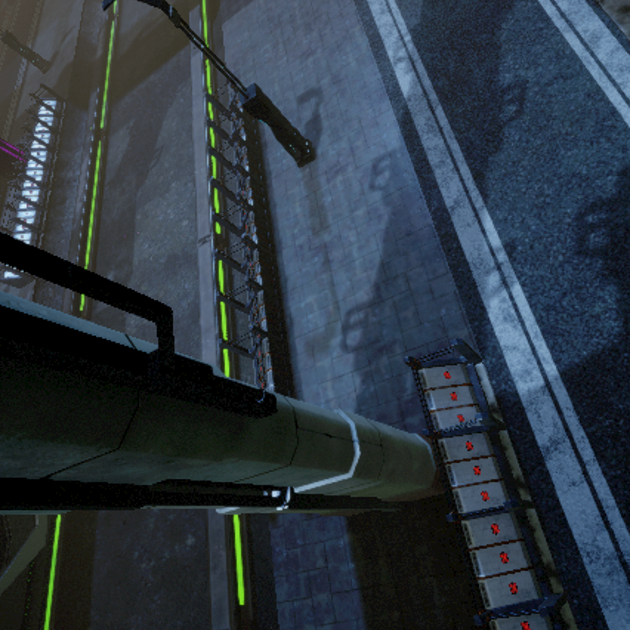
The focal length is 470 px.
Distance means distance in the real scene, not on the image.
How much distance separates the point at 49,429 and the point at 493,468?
6745 mm

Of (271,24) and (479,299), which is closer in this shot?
(479,299)

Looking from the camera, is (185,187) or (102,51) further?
(102,51)

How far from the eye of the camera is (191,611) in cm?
1133

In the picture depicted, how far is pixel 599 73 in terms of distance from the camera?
8979 millimetres

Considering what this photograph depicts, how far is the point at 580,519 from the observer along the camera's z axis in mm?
6986

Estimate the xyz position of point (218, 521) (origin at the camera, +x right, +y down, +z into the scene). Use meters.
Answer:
(-2.14, 4.55, 10.84)

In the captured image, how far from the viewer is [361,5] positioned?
538 inches

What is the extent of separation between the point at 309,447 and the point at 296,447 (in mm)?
211

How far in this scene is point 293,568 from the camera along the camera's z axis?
30.0 ft

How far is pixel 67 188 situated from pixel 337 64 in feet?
46.9

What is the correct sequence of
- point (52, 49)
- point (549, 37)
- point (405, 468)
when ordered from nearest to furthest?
point (405, 468), point (549, 37), point (52, 49)

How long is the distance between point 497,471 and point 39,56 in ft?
103

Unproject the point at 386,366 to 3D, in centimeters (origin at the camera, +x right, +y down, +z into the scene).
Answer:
(144, 99, 944)

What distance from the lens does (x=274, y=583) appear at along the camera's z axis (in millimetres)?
10070

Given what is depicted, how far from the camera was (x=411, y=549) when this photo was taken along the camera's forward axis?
8.12m

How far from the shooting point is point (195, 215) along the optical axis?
1515 centimetres

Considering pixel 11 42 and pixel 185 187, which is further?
pixel 11 42

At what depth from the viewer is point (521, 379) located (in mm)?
8014

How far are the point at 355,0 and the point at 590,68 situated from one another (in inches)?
313

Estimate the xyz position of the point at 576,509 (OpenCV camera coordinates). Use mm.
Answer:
(3859, 2851, 7051)

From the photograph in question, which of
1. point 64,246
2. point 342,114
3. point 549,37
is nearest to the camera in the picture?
point 549,37

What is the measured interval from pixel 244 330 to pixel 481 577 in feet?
27.2
